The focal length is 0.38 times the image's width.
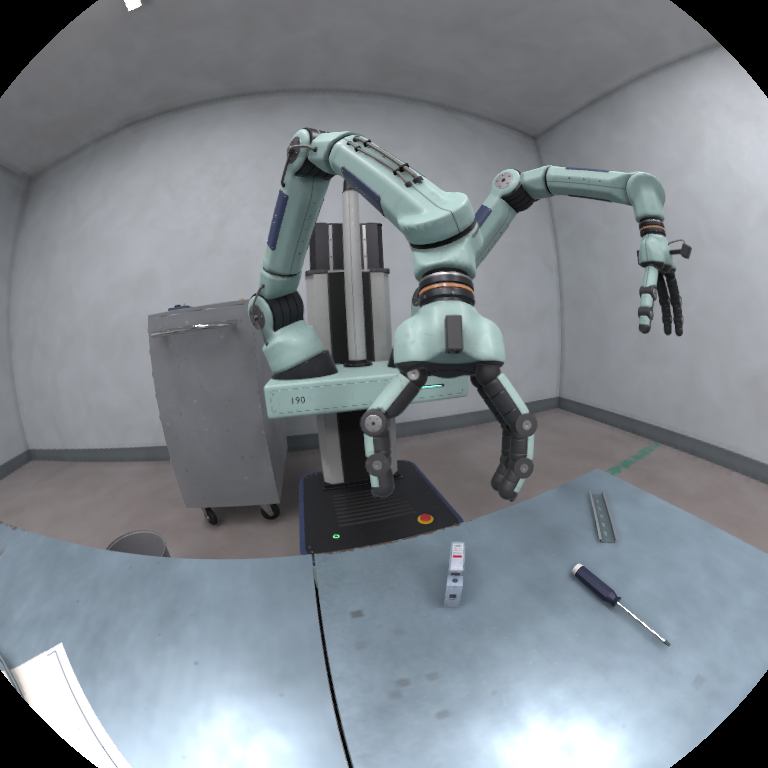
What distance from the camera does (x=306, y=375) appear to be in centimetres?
66.7

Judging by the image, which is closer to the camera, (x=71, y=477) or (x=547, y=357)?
(x=71, y=477)

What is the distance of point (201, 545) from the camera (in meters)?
0.93

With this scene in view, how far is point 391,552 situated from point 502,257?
2.44 m

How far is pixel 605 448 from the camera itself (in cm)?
157.4

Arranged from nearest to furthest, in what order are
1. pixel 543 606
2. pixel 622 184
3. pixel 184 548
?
pixel 543 606 < pixel 622 184 < pixel 184 548

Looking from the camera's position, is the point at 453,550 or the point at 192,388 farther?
the point at 192,388

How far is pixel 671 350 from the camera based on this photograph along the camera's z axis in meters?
1.33

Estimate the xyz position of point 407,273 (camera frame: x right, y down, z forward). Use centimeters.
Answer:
(17.0, -80.1, 198.5)

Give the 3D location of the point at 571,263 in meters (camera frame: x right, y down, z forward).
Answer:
(1.769, -1.137, 2.160)

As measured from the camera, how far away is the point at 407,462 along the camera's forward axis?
3.921 ft

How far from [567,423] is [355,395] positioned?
7.359 ft

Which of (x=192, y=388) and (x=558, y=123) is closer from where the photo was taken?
(x=192, y=388)

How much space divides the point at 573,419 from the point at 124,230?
4090mm

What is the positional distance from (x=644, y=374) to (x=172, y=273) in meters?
3.57

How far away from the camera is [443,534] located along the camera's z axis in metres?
0.41

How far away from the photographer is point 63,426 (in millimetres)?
1384

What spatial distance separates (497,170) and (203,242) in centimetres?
255.0

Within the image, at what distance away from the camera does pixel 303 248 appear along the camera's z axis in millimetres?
564

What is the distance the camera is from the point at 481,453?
1.79 metres

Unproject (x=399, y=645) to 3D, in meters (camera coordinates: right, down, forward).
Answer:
(0.017, 0.279, 0.218)

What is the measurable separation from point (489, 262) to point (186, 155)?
8.675ft

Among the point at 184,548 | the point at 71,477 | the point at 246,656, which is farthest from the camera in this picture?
the point at 71,477
